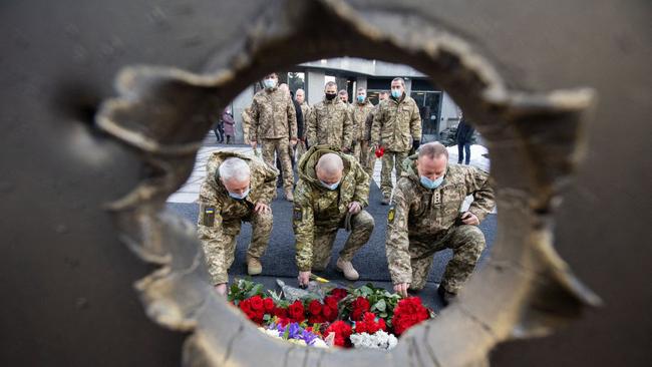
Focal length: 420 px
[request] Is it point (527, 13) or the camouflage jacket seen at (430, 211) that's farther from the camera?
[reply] My answer is the camouflage jacket seen at (430, 211).
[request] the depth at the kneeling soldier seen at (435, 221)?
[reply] 9.0ft.
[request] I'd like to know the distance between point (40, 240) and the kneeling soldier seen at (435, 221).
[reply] I'd say 7.2ft.
